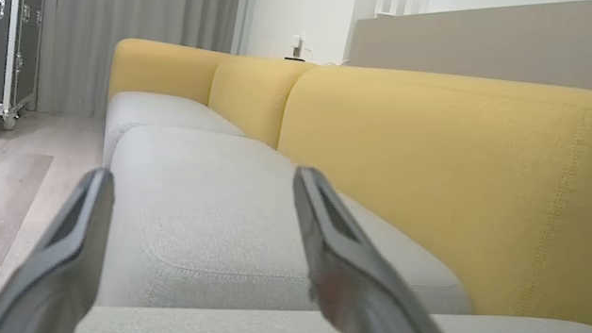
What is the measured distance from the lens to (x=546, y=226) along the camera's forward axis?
80.7 centimetres

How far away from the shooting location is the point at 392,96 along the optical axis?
1.20 meters

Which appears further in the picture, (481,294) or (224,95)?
(224,95)

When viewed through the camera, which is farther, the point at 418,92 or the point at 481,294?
the point at 418,92

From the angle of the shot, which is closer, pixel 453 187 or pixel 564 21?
pixel 453 187

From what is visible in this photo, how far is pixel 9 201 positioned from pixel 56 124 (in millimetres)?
1483

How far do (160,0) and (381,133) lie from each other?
281.0 cm

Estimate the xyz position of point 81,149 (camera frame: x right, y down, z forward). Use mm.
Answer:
(-1168, -90, 2364)

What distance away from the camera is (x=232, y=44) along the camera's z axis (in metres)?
3.69

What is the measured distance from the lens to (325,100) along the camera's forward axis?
4.908ft

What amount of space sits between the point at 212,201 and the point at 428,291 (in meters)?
0.38

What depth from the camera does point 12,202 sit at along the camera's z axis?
4.848 feet

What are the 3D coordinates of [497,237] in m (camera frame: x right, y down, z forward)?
(0.332, 0.118, 0.858)

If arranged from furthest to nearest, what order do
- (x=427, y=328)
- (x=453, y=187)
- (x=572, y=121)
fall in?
(x=453, y=187), (x=572, y=121), (x=427, y=328)

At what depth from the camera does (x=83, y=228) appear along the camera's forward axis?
7.8 cm

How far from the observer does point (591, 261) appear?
82.7 centimetres

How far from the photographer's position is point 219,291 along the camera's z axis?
0.63m

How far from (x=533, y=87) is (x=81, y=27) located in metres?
3.18

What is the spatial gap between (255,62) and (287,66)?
352 millimetres

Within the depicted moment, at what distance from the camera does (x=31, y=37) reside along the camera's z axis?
102.36 inches

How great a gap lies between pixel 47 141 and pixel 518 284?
233.1 cm

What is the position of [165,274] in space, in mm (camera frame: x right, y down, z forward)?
(-179, 150, 623)

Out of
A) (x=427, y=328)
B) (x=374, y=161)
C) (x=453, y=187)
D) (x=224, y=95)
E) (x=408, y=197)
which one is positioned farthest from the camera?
(x=224, y=95)
